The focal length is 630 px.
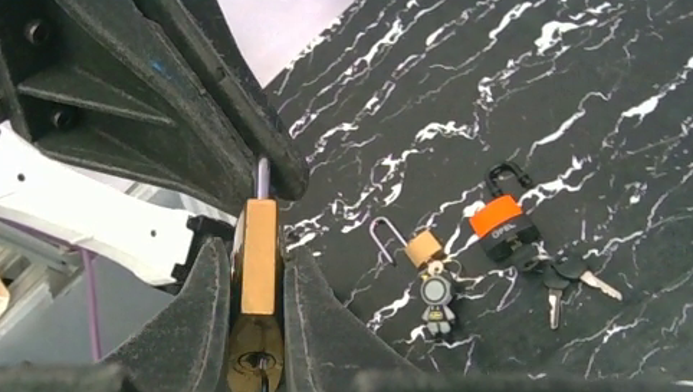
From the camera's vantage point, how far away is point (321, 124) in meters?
0.745

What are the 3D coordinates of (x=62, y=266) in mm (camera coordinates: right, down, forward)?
(-420, 105, 879)

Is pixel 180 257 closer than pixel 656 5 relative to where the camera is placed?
Yes

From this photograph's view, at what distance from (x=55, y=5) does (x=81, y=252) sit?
789mm

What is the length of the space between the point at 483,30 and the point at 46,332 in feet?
2.310

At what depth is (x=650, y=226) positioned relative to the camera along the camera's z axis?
51.0 cm

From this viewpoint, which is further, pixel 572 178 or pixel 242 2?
pixel 242 2

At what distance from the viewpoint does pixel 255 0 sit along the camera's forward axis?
2.587ft

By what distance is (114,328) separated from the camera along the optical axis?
2.558 ft

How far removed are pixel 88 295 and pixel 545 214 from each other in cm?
57.7

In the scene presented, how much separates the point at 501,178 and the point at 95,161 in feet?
1.529

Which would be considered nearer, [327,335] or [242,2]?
[327,335]

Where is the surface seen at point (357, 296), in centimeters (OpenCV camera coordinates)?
(0.8, 9.8, 61.5)

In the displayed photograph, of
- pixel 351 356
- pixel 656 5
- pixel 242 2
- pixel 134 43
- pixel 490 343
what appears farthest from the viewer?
pixel 242 2

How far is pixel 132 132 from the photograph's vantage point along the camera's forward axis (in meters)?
0.176

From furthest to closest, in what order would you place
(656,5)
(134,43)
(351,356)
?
(656,5), (134,43), (351,356)

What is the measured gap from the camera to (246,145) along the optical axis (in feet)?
0.540

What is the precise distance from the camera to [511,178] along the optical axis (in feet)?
1.925

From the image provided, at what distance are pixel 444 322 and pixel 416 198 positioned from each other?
0.438ft

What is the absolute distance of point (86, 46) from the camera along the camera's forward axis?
6.41 inches

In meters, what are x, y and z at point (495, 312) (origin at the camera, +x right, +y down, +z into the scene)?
(0.122, 0.097, 0.541)

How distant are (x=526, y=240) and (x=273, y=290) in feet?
1.498

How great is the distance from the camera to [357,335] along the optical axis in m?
0.093
